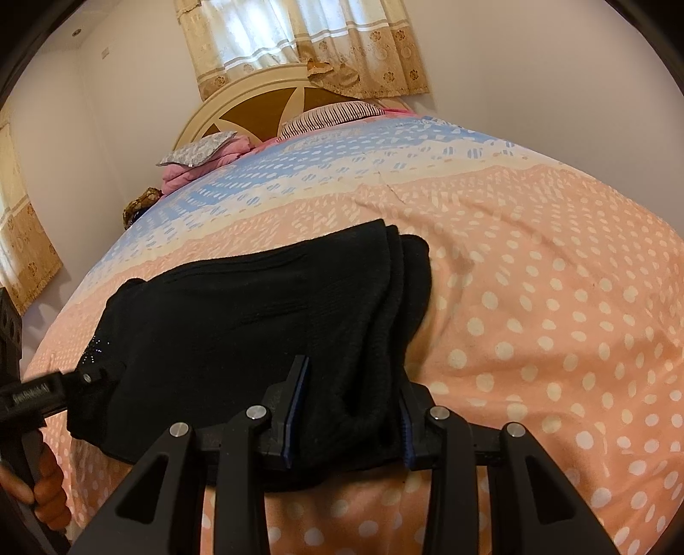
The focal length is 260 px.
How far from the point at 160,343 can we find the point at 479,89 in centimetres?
213.7

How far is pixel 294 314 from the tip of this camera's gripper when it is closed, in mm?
37

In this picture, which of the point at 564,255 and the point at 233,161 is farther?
the point at 233,161

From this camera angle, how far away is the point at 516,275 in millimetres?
143

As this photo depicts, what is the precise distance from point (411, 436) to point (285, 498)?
3.15 inches

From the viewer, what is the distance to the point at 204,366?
120 millimetres

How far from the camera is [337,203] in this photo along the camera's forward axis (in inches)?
12.54

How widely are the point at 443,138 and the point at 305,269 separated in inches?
21.96

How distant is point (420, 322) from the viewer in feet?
0.416

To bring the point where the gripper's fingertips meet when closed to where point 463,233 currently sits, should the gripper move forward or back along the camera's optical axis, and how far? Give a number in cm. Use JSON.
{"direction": "forward", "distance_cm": 5.7}

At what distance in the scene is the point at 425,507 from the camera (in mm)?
80

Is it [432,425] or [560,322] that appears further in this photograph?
[560,322]

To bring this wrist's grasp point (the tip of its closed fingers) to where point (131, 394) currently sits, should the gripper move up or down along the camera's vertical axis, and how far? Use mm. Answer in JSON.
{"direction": "down", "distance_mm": 25}

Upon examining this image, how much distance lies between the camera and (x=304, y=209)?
0.332 metres

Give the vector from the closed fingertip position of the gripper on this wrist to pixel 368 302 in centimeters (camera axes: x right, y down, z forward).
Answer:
(0.9, -3.2, -1.4)

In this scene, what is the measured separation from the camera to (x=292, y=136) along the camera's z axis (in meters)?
1.245

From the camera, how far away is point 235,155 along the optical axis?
1197 millimetres

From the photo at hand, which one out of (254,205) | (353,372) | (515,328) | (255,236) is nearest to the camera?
(353,372)

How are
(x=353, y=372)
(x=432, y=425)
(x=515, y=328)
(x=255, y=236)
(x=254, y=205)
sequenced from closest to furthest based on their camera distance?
(x=432, y=425), (x=353, y=372), (x=515, y=328), (x=255, y=236), (x=254, y=205)

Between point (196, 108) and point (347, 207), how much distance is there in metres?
1.898

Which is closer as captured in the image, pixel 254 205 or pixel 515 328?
pixel 515 328

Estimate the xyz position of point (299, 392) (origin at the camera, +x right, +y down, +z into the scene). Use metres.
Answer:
(-0.016, 0.035, 0.086)

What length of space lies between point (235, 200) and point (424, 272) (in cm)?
49.6

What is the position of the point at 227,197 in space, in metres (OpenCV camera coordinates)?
(-0.280, -0.227, 0.556)

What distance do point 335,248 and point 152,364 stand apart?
0.427 feet

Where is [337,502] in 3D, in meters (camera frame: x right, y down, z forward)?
(-0.004, 0.094, 0.090)

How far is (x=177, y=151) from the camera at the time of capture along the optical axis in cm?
116.4
